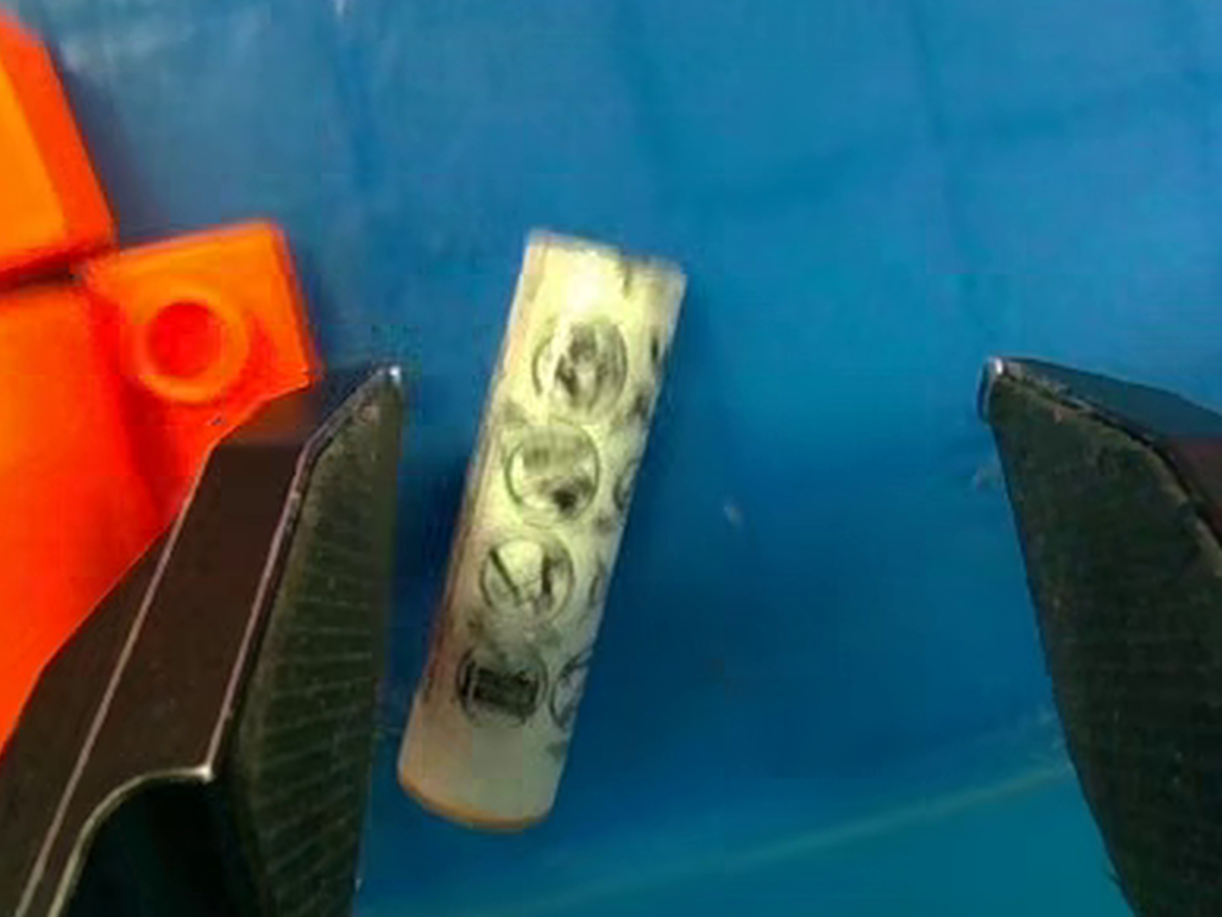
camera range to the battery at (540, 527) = 10.9 centimetres
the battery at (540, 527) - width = 1.4 centimetres
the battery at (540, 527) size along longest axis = 5.2 centimetres
